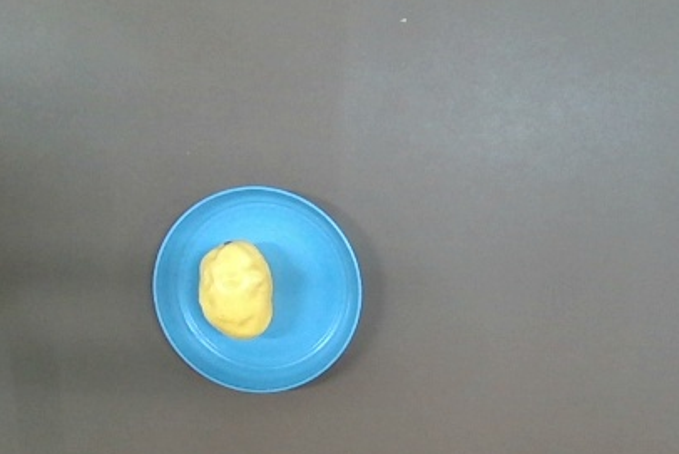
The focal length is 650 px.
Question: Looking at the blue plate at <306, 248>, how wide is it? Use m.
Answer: 0.196m.

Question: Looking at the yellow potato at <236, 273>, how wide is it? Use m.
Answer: 0.065m.

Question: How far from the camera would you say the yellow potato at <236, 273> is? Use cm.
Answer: 57.6cm.

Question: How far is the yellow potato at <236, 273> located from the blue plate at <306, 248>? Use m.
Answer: 0.075m.

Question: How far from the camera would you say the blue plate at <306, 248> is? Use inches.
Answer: 24.4in.

